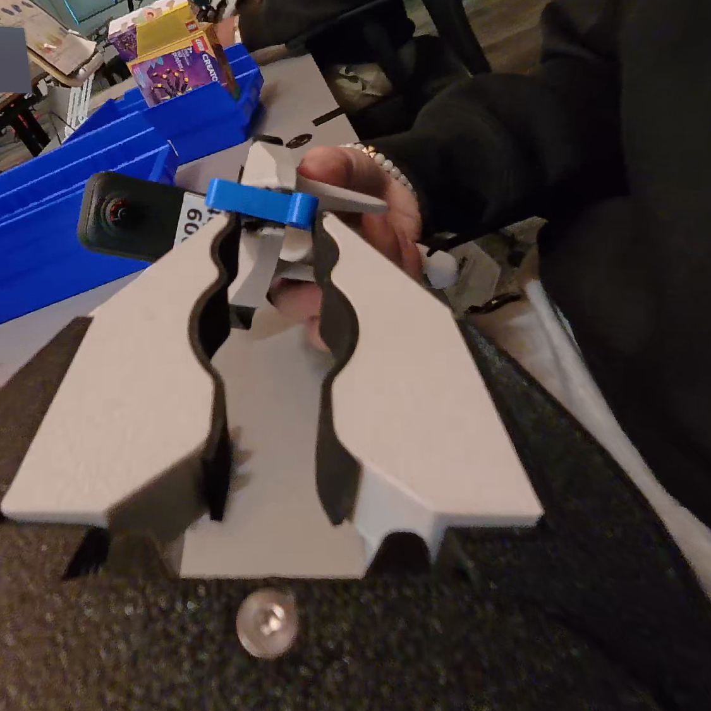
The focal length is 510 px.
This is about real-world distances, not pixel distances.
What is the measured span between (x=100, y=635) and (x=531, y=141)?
34.8 cm

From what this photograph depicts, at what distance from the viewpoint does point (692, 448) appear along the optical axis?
25.4 cm

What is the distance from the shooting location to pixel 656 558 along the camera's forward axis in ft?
0.232

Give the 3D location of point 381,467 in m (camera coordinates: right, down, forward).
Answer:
(0.002, 0.014, 0.074)

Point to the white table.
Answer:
(296, 86)

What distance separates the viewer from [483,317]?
1.345ft

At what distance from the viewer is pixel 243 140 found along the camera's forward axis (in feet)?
2.294

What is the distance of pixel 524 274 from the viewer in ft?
1.310

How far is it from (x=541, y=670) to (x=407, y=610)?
0.012 m

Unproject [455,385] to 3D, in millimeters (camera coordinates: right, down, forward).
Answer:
(15, 3, 88)

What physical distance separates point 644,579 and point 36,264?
1.727 feet

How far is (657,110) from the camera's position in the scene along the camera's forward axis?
0.229m

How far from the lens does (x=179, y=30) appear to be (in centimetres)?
63.5

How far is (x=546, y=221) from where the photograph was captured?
38.1 cm
